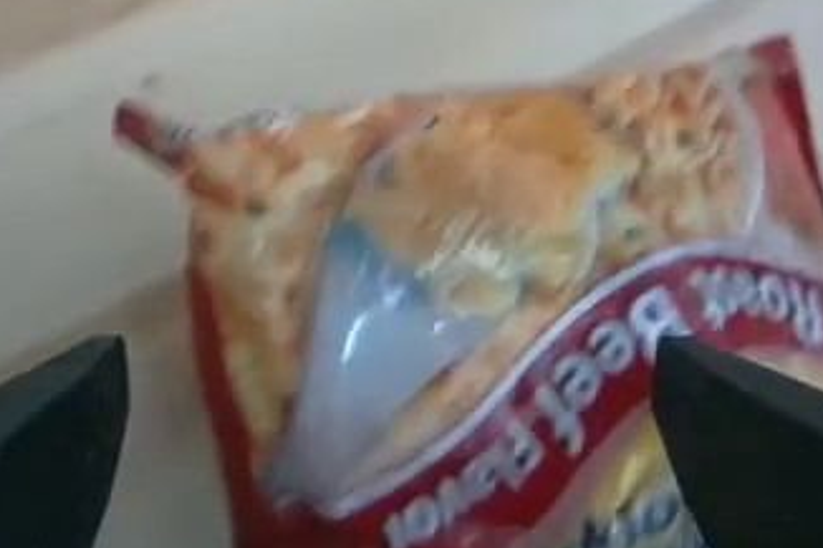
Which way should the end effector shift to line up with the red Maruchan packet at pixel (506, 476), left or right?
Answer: It's right for the red Maruchan packet at pixel (506, 476).
